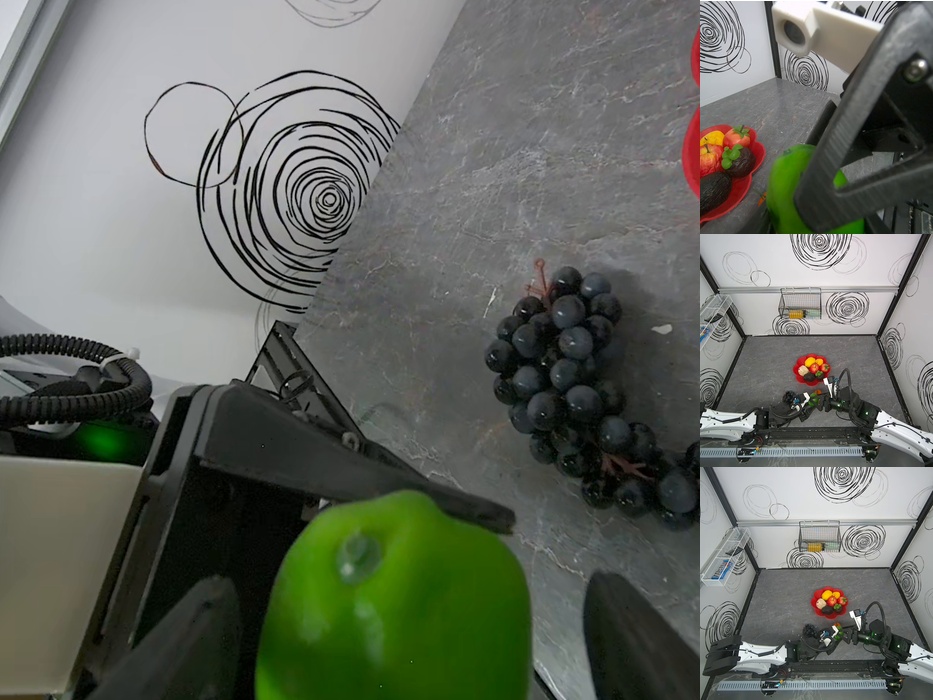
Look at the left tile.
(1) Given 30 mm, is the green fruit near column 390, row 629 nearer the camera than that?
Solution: No.
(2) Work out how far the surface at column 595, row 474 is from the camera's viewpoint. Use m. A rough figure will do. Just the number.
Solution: 0.26
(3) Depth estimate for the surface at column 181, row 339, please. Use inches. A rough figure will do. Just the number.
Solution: 29
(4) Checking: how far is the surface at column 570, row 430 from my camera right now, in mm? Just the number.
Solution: 250
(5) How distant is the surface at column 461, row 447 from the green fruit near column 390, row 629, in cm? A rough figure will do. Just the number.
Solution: 31
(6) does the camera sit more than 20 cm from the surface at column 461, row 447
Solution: Yes.
